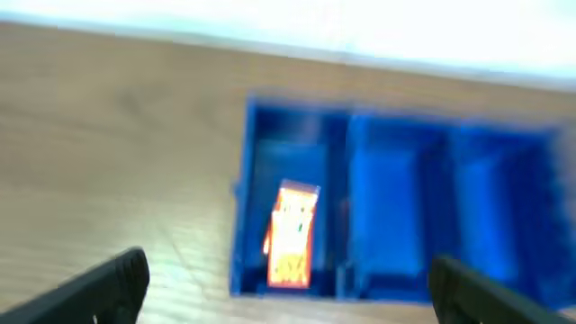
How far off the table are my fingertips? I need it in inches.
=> 8.3 inches.
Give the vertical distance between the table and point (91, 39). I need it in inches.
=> 0.0 inches.
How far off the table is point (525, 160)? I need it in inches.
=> 2.7 inches.
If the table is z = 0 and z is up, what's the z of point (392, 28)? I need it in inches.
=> 3.0 inches.
